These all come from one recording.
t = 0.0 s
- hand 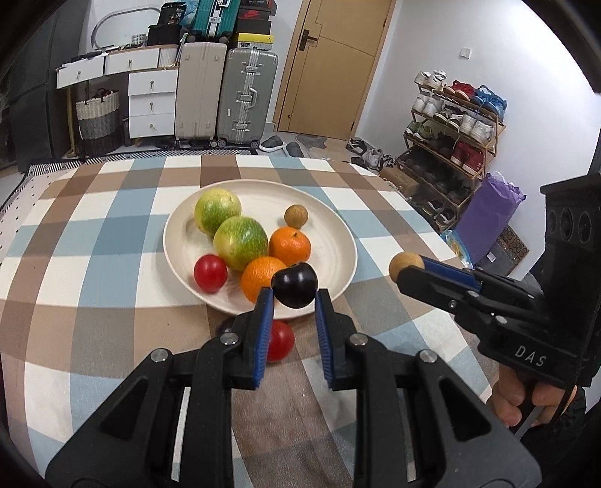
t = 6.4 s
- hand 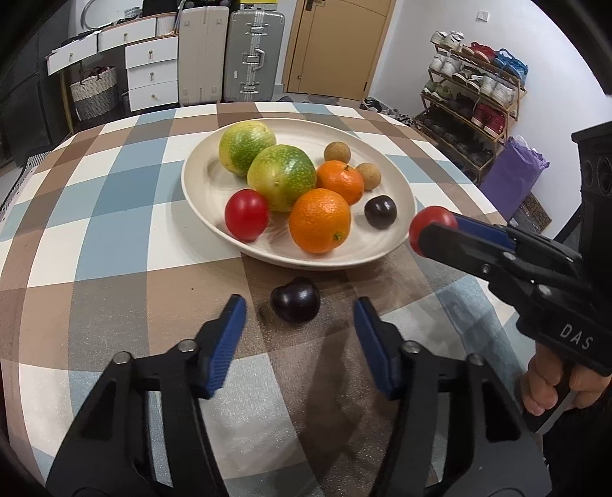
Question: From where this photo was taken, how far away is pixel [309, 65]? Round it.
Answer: 219 cm

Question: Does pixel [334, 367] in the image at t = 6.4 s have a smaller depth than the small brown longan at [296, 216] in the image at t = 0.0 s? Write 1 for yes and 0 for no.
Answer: 1

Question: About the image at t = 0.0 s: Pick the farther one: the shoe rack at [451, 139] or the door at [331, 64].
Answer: the door

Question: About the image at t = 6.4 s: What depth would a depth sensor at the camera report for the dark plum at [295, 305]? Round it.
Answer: 14 cm

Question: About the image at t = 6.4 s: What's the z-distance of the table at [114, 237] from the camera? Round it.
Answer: 17 cm

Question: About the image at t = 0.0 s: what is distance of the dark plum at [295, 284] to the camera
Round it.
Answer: 13 cm

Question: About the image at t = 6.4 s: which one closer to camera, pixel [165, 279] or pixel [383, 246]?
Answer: pixel [165, 279]

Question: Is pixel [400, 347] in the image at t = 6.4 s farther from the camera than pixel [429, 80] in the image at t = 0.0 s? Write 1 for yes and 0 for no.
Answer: 0

